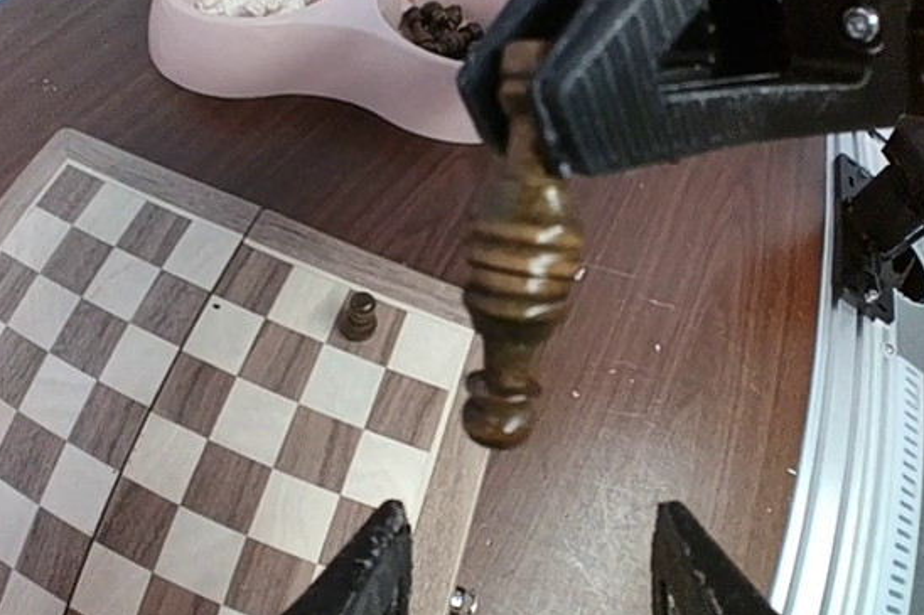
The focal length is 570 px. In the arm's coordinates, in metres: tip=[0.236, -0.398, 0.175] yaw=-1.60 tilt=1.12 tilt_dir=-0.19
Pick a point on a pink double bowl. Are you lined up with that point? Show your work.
Pink double bowl: pixel (341, 49)
Going straight down, the gripper lands at: (426, 573)
Error right in the image ≈ -0.090 m
Error up in the image ≈ 0.279 m
Image right, in the arm's axes = (cos(yaw), sin(yaw)) = (cos(-1.60), sin(-1.60)) = (-0.029, -1.000)
Image up, in the arm's axes = (-sin(yaw), cos(yaw)) = (1.000, -0.029)
Move = error right · image right + error up · image up = -0.090 · (-0.029, -1.000) + 0.279 · (1.000, -0.029) = (0.282, 0.082) m
New position = tip + move = (0.236, -0.398) + (0.282, 0.082) = (0.518, -0.316) m
Length of the move = √(0.282² + 0.082²) = 0.294 m
Lined up (within 0.02 m)? 0.294 ≥ 0.02, so no
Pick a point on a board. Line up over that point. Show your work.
Board: pixel (184, 433)
Going straight down, the gripper lands at: (426, 573)
Error right in the image ≈ -0.106 m
Error up in the image ≈ 0.039 m
Image right, in the arm's axes = (cos(yaw), sin(yaw)) = (cos(-1.60), sin(-1.60)) = (-0.029, -1.000)
Image up, in the arm's axes = (-sin(yaw), cos(yaw)) = (1.000, -0.029)
Move = error right · image right + error up · image up = -0.106 · (-0.029, -1.000) + 0.039 · (1.000, -0.029) = (0.042, 0.105) m
New position = tip + move = (0.236, -0.398) + (0.042, 0.105) = (0.278, -0.293) m
Length of the move = √(0.042² + 0.105²) = 0.113 m
Lined up before the move (within 0.02 m)? 0.113 ≥ 0.02, so no
